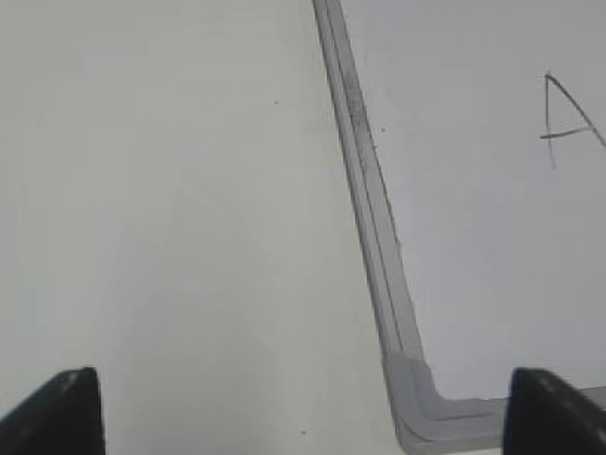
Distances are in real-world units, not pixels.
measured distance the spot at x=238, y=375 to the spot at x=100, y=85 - 259 millimetres.
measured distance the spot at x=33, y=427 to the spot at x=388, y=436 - 281 millimetres.
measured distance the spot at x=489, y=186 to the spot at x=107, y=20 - 329 millimetres.
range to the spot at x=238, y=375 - 381 millimetres.
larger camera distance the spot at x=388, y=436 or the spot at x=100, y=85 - The spot at x=100, y=85.
